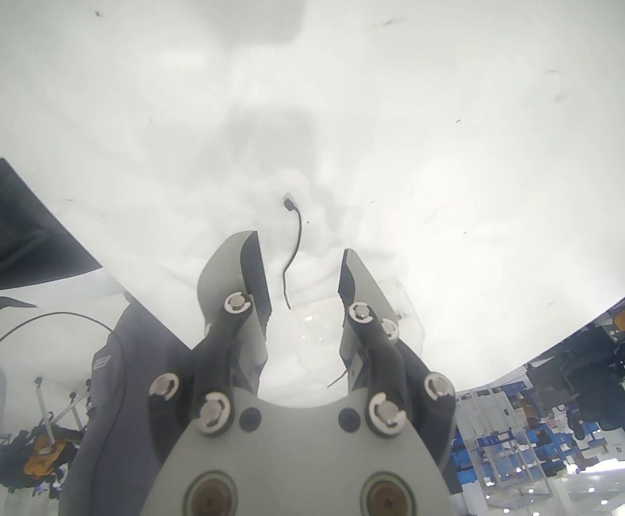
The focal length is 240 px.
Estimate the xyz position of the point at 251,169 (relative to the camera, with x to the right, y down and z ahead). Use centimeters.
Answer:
(-2.4, -4.1, 10.8)

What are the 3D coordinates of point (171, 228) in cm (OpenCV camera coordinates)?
(-7.3, -1.6, 12.7)

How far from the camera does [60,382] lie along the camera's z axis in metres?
2.04

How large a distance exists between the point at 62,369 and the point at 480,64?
2959 mm

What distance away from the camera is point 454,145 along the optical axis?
0.11 meters

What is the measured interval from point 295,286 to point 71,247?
700 millimetres

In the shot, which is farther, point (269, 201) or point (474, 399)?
point (474, 399)

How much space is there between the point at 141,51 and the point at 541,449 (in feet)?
26.54

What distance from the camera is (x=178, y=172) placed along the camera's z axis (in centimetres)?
10.5

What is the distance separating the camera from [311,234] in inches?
5.58

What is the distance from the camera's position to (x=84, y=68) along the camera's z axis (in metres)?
0.07

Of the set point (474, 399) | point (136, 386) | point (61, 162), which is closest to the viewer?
point (61, 162)

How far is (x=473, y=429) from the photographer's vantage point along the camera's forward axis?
428.7 cm

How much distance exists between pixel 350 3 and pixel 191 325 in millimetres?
226

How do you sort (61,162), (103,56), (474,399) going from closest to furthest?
(103,56) → (61,162) → (474,399)

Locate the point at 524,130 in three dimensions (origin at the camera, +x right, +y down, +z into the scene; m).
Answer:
(0.110, -0.063, 0.107)

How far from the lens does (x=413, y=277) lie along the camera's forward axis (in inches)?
7.42

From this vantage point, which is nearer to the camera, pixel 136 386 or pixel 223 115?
pixel 223 115

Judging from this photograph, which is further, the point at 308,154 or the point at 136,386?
the point at 136,386

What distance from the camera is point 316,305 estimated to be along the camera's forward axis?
0.20 meters

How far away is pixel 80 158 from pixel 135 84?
43mm

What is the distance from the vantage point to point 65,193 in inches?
4.09

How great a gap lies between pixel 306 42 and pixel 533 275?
0.27 meters
